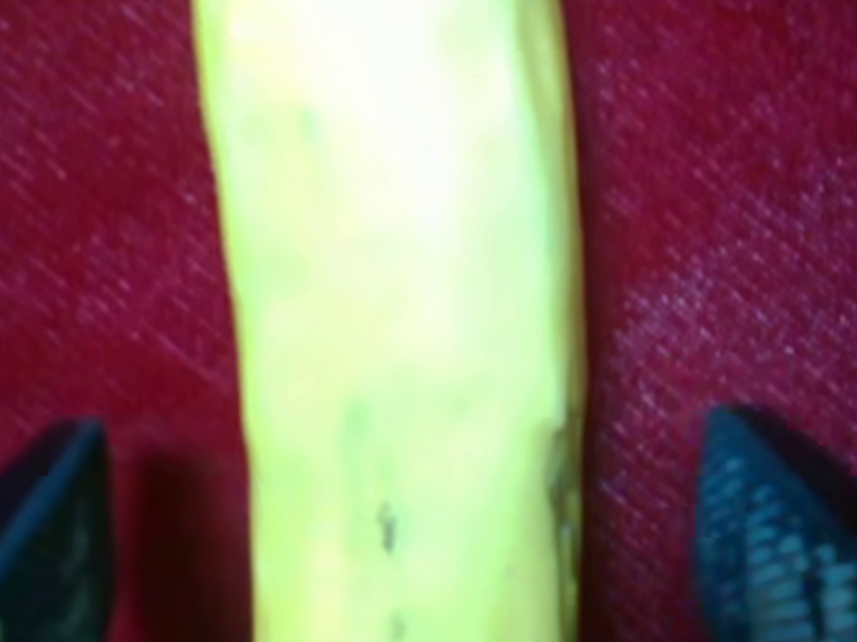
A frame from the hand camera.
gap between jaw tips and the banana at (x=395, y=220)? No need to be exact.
Approximately 0.04 metres.
